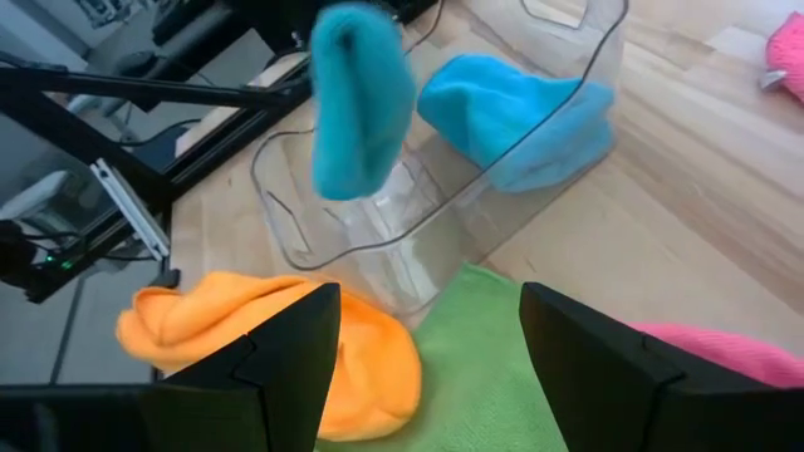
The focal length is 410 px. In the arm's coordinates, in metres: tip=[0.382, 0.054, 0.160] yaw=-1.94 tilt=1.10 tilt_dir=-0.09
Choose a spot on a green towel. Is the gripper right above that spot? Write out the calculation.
Green towel: pixel (484, 413)
Spot straight below the gripper: (562, 425)
Gap right in the picture ~ -0.027 m
Gap up in the picture ~ -0.002 m
Picture right, in the arm's axes = (cos(yaw), sin(yaw)) = (cos(-1.94), sin(-1.94)) = (-0.361, -0.933)
Picture up, in the arm's axes = (-sin(yaw), cos(yaw)) = (0.933, -0.361)
Move = gap right * picture right + gap up * picture up = -0.027 * (-0.361, -0.933) + (-0.002) * (0.933, -0.361) = (0.008, 0.026) m
Target = tip + move = (0.382, 0.054) + (0.008, 0.026) = (0.390, 0.080) m
Distance to move = sqrt(0.008**2 + 0.026**2) = 0.027 m
Lined up (within 0.02 m)? 0.027 >= 0.02, so no
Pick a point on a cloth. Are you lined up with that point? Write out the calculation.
Cloth: pixel (484, 102)
Spot straight below the gripper: (562, 425)
Gap right in the picture ~ 0.006 m, after correcting for the viewing angle (in raw pixels, the point is left of the landing spot)
Gap up in the picture ~ 0.217 m
Picture right, in the arm's axes = (cos(yaw), sin(yaw)) = (cos(-1.94), sin(-1.94)) = (-0.361, -0.933)
Picture up, in the arm's axes = (-sin(yaw), cos(yaw)) = (0.933, -0.361)
Move = gap right * picture right + gap up * picture up = 0.006 * (-0.361, -0.933) + 0.217 * (0.933, -0.361) = (0.200, -0.084) m
Target = tip + move = (0.382, 0.054) + (0.200, -0.084) = (0.582, -0.030) m
Distance to move = sqrt(0.200**2 + (-0.084)**2) = 0.217 m
Lined up (within 0.02 m)? 0.217 >= 0.02, so no
